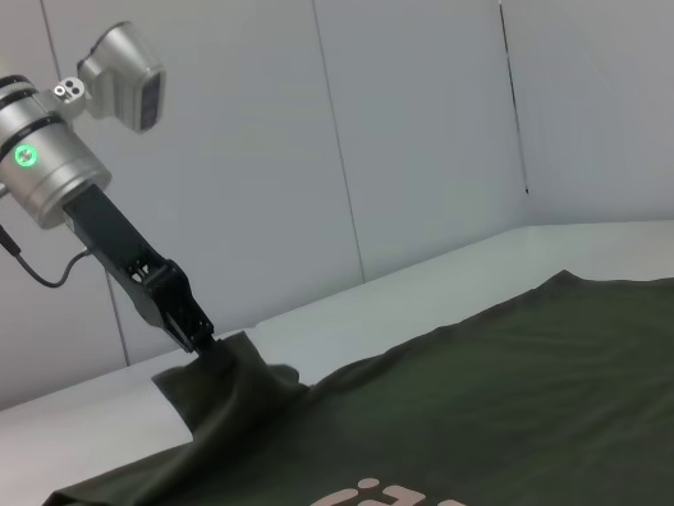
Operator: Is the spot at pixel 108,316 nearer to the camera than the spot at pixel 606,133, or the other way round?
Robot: The spot at pixel 108,316
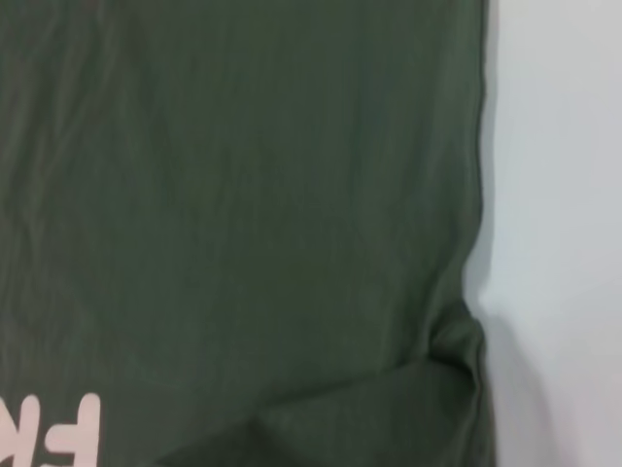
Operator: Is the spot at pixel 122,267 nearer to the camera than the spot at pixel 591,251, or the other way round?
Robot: The spot at pixel 591,251
